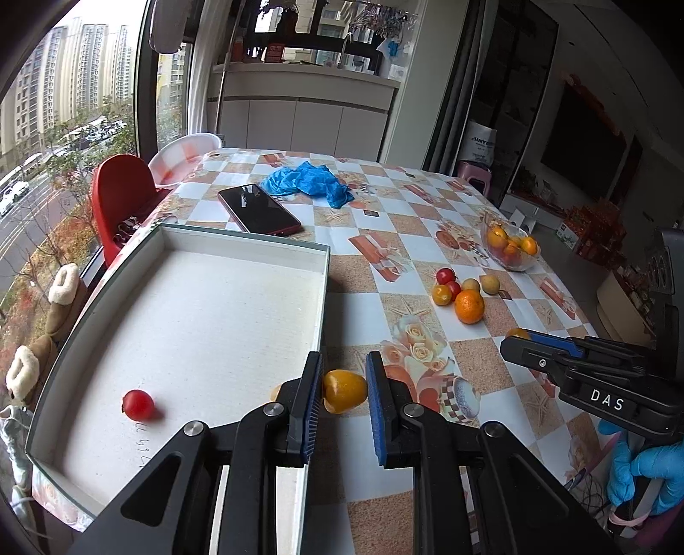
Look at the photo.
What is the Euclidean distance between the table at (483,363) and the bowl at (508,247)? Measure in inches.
8.7
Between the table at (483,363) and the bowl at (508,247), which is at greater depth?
bowl
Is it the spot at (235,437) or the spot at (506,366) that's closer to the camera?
spot at (235,437)
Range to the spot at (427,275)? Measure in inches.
13.0
